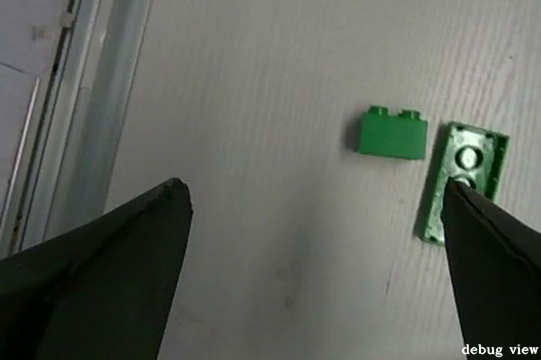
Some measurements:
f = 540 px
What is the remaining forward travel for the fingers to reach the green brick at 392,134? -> 8.2cm
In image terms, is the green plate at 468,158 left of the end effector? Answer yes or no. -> No
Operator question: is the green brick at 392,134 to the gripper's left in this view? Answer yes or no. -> No
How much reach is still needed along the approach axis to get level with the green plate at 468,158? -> 9.0cm
